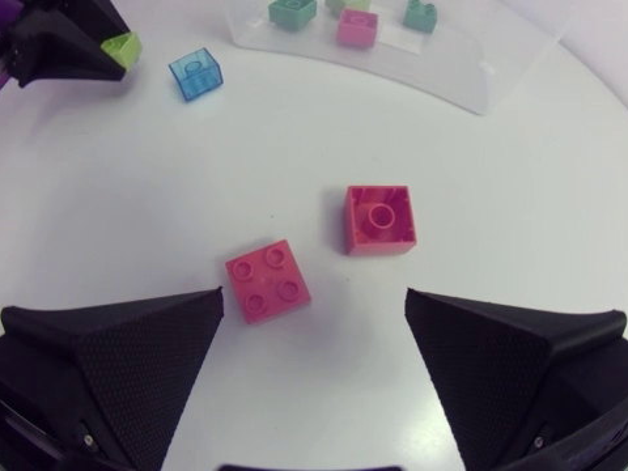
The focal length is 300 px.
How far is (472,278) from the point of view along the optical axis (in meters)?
0.155

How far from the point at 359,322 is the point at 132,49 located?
0.777ft

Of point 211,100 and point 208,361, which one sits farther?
point 211,100

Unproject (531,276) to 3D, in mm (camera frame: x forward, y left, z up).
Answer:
(156, -142, -29)

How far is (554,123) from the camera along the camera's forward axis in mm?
205

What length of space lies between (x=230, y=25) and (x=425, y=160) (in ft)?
0.612

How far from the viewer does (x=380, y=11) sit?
0.147 meters

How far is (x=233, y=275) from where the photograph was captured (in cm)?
13.4

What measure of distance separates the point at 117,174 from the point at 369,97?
188 mm

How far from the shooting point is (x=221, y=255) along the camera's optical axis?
6.12 inches

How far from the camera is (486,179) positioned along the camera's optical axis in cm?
17.8

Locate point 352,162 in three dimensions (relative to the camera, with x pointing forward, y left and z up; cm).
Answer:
(17.7, -2.4, 4.4)

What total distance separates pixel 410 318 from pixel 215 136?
0.524ft

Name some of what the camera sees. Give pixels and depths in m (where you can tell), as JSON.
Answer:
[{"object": "clear container", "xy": [501, 79]}, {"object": "studs-up red brick", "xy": [267, 278], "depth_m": 0.135}, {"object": "clear blue brick", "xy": [195, 75]}, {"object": "pink brick", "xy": [356, 26], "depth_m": 0.166}, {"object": "lime brick", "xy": [124, 52], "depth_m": 0.149}, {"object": "upturned red brick", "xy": [378, 217], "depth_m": 0.149}]

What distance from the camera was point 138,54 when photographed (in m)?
0.162

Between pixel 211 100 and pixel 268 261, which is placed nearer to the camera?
pixel 268 261

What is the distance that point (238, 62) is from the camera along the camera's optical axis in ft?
0.681

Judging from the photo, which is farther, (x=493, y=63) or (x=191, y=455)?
(x=493, y=63)
